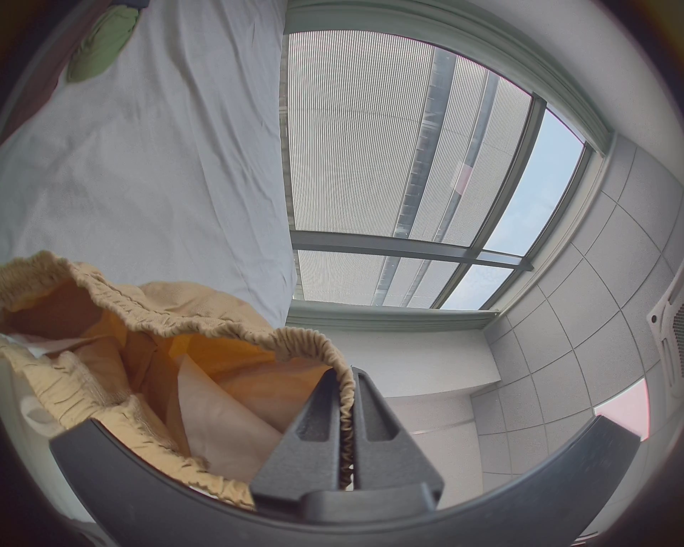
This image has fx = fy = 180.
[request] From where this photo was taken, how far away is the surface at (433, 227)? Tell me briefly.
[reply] Relative to the camera, the surface at (433, 227) sits at a depth of 55 in.
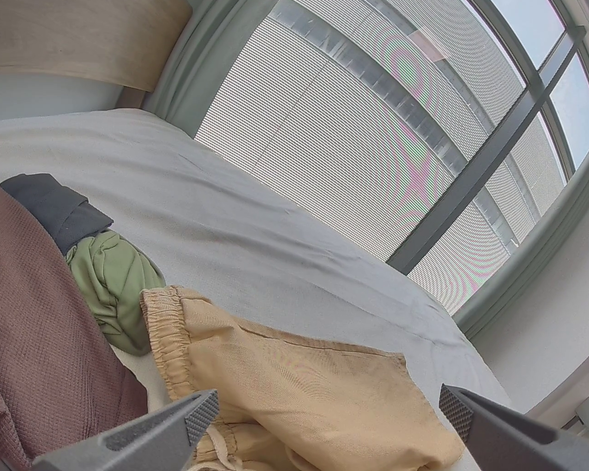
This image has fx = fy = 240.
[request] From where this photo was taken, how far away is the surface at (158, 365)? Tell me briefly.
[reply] Relative to the camera, the surface at (158, 365) sits at a depth of 6 in.
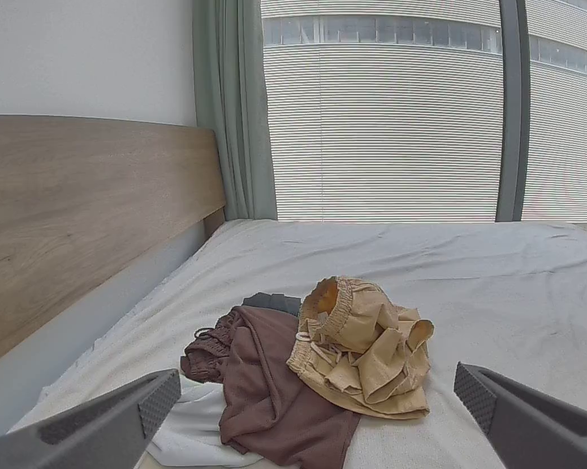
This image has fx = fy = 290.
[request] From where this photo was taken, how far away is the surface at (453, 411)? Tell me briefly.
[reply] Relative to the camera, the surface at (453, 411) sits at a depth of 15 in.
